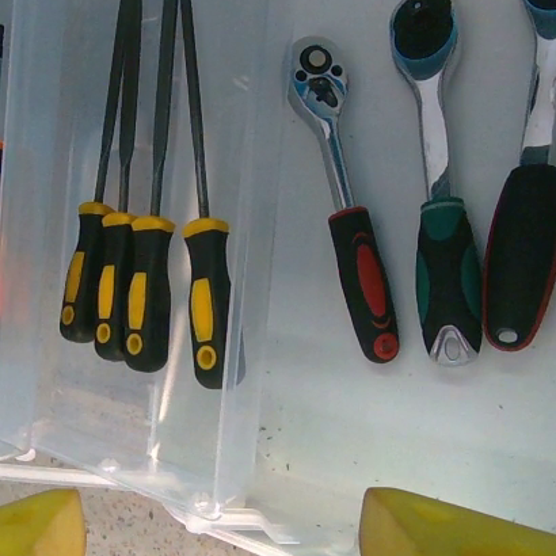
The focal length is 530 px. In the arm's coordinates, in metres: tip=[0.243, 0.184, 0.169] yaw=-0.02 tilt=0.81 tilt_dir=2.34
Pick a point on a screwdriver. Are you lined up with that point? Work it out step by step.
Screwdriver: at (149, 299)
Where the gripper would land if it went straight down: (450, 423)
Error right in the picture ≈ -0.087 m
Error up in the picture ≈ 0.051 m
Picture right, in the arm's axes = (cos(yaw), sin(yaw)) = (cos(-0.02), sin(-0.02)) = (1.000, -0.020)
Picture up, in the arm's axes = (-sin(yaw), cos(yaw)) = (0.020, 1.000)
Move = error right · picture right + error up · picture up = -0.087 · (1.000, -0.020) + 0.051 · (0.020, 1.000) = (-0.086, 0.053) m
Goal = tip + move = (0.243, 0.184) + (-0.086, 0.053) = (0.157, 0.237) m
Distance to move = √((-0.086)² + 0.053²) = 0.101 m
Lined up (within 0.02 m)? 0.101 ≥ 0.02, so no
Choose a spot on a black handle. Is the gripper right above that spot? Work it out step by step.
Black handle: at (526, 237)
Where the gripper would land if it went straight down: (450, 423)
Error right in the picture ≈ 0.034 m
Error up in the picture ≈ 0.070 m
Picture right, in the arm's axes = (cos(yaw), sin(yaw)) = (cos(-0.02), sin(-0.02)) = (1.000, -0.020)
Picture up, in the arm's axes = (-sin(yaw), cos(yaw)) = (0.020, 1.000)
Move = error right · picture right + error up · picture up = 0.034 · (1.000, -0.020) + 0.070 · (0.020, 1.000) = (0.035, 0.069) m
Goal = tip + move = (0.243, 0.184) + (0.035, 0.069) = (0.278, 0.253) m
Distance to move = √(0.035² + 0.069²) = 0.077 m
Lined up (within 0.02 m)? 0.077 ≥ 0.02, so no
